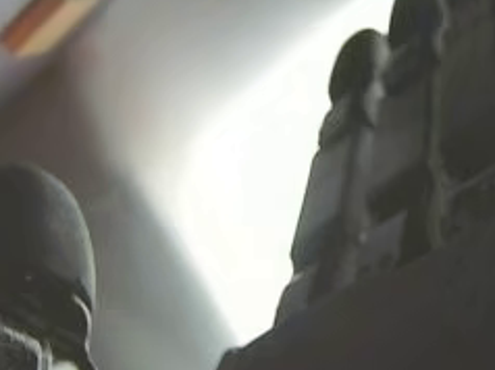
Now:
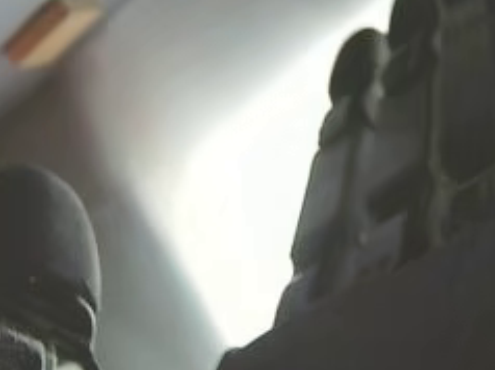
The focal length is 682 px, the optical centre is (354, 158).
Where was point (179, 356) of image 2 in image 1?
[186, 346]
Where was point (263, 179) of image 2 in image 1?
[264, 166]
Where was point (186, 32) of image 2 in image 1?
[183, 18]
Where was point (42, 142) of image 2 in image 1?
[43, 132]
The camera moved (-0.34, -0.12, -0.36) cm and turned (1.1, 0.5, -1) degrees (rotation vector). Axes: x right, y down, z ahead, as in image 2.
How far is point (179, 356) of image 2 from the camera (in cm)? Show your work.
Same point in image 1: (186, 346)
Lens distortion: small
Without the rotation = (186, 346) rotated by (-1.1, -0.5, 1) degrees = (175, 358)
Disparity in x = 175 - 179 = -4 px, too small to triangulate
Depth by eye ≈ 67.1 cm
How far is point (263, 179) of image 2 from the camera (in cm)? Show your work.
Same point in image 1: (264, 166)
Lens distortion: small
Without the rotation = (264, 166) rotated by (-1.1, -0.5, 1) degrees = (258, 177)
Disparity in x = 258 - 263 = -5 px, too small to triangulate
Depth by eye ≈ 55.5 cm
